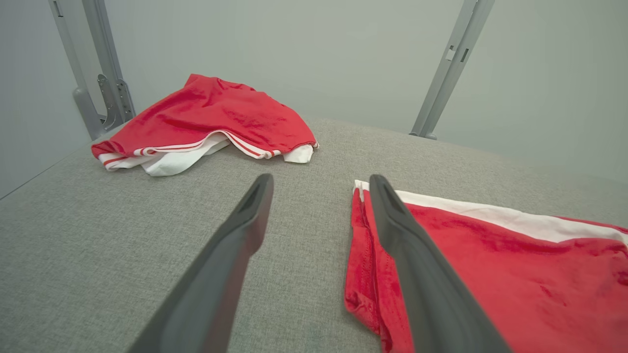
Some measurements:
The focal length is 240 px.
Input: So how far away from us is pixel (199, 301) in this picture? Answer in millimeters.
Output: Around 60 mm.
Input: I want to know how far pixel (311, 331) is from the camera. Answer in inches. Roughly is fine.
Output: Around 6 in.
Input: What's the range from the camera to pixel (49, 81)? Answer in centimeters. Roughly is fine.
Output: Around 52 cm.
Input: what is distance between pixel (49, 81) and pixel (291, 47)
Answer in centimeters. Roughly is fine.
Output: Around 57 cm.
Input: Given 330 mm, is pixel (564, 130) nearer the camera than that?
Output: Nope.
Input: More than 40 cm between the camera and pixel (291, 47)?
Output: Yep.
